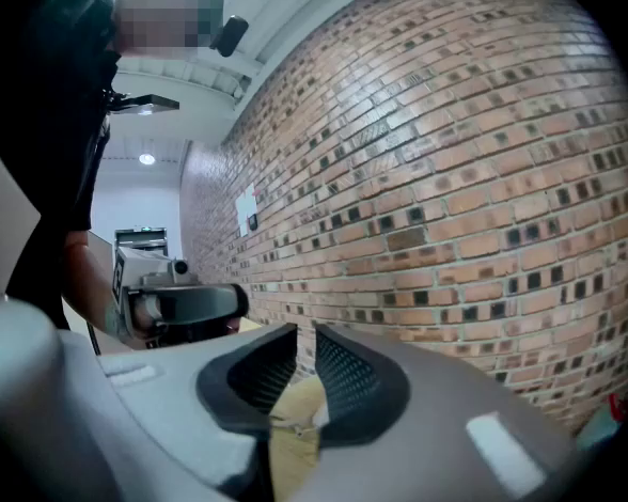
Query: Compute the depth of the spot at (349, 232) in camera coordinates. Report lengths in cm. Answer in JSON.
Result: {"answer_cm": 57.1}
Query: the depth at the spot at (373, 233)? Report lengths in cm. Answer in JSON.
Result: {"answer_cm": 51.4}
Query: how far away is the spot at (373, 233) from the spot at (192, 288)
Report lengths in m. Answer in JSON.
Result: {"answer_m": 0.506}
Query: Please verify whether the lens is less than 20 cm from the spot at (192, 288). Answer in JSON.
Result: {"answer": true}
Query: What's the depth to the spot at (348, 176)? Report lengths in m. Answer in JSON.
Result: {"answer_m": 0.544}
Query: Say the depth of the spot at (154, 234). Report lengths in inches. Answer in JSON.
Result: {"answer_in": 150.0}
